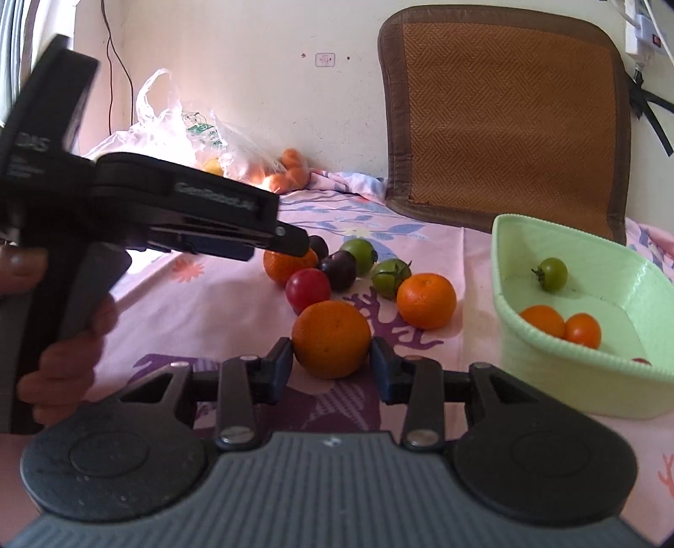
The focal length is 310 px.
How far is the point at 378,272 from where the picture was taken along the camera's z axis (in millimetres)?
209

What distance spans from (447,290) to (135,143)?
1.637 ft

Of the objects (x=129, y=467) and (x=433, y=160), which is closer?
(x=129, y=467)

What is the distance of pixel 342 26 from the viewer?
1.211 feet

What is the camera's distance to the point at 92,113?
0.520 meters

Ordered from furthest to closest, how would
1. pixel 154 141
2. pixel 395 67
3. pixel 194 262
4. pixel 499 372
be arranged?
pixel 154 141 → pixel 395 67 → pixel 194 262 → pixel 499 372

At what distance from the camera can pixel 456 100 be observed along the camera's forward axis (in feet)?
1.173

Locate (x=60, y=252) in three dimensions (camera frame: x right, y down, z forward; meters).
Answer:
(-0.092, -0.006, 0.079)

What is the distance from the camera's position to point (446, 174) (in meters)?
0.412

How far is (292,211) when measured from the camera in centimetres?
37.3

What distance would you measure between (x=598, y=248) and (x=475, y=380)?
8.81 inches

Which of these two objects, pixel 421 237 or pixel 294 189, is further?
pixel 294 189

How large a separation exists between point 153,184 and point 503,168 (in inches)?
16.59

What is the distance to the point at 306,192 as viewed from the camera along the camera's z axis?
0.461 metres

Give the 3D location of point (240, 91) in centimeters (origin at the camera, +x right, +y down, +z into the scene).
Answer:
(-15.7, -31.7, 48.0)

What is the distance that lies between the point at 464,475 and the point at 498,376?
42 millimetres

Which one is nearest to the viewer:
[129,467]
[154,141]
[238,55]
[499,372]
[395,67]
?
[129,467]

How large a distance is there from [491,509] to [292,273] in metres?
0.187

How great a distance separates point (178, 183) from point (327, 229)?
8.84 inches

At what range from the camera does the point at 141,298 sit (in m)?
0.210

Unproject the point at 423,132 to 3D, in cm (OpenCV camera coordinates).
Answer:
(13.2, -19.3, 39.7)

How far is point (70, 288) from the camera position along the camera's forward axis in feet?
0.284

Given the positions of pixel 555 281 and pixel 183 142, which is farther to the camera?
pixel 183 142
